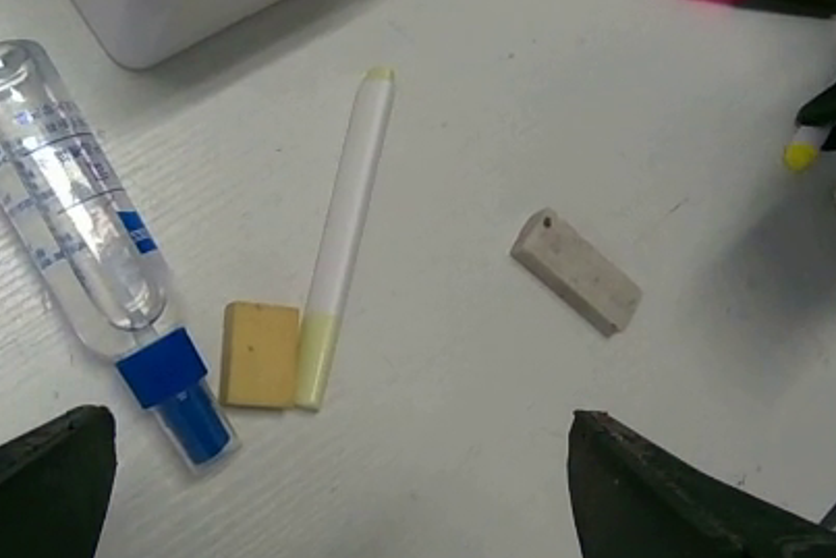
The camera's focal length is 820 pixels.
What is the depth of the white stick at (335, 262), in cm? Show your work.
Real span ≈ 12.4 cm
Edges: (302, 405), (380, 70)
Span in pixels = √((380 - 302)² + (405 - 70)²) = 344 px
Distance = focal length × real span / span in pixels = 820 × 12.4 / 344 = 29.6 cm
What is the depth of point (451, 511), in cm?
29.0
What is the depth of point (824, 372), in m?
0.375
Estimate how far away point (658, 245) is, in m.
0.342
